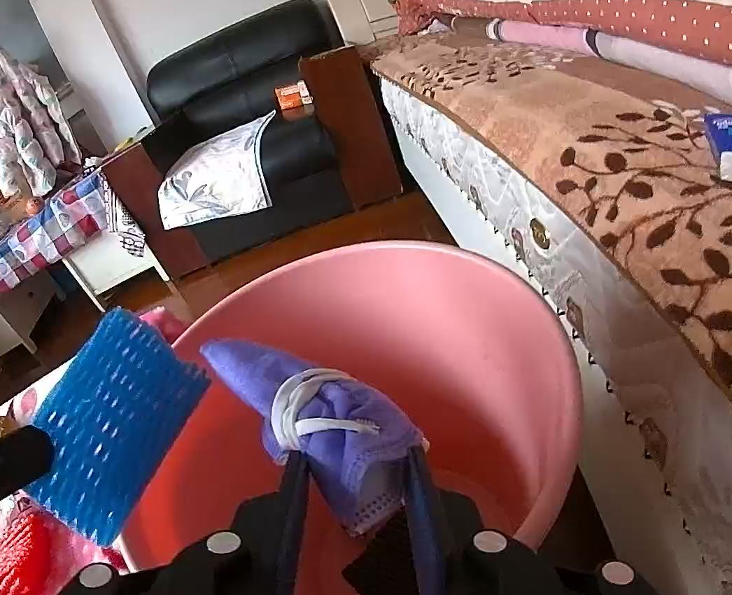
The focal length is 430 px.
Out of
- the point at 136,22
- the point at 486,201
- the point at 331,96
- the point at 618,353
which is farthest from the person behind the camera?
the point at 136,22

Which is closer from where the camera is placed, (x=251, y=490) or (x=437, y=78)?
(x=251, y=490)

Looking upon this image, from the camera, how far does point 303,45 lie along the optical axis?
152.8 centimetres

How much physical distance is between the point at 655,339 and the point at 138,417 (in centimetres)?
31.5

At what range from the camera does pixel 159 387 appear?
157mm

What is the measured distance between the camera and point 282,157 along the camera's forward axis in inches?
50.07

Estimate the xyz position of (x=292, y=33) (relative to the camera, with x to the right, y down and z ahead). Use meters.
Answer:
(-0.284, -1.087, 1.503)

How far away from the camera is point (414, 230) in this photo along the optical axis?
4.130ft

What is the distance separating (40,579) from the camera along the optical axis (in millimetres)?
162

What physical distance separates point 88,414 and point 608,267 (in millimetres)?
355

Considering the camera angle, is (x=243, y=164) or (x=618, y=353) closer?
(x=618, y=353)

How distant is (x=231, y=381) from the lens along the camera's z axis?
0.15 meters

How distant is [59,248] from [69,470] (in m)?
1.63

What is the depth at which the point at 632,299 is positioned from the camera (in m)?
0.28

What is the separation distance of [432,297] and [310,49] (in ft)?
5.46

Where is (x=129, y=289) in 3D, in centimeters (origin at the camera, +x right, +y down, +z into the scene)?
(-101.0, -5.9, 166.0)

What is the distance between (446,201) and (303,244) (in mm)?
599

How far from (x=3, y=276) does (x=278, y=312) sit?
181.8cm

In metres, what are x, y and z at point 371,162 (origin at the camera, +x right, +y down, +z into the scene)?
(0.018, -0.435, 1.346)

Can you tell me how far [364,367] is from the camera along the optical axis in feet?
0.98

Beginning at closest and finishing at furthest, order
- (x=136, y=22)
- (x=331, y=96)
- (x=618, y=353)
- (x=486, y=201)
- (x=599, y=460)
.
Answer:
1. (x=618, y=353)
2. (x=599, y=460)
3. (x=486, y=201)
4. (x=331, y=96)
5. (x=136, y=22)

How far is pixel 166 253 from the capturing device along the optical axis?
4.710 feet

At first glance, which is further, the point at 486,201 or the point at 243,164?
the point at 243,164
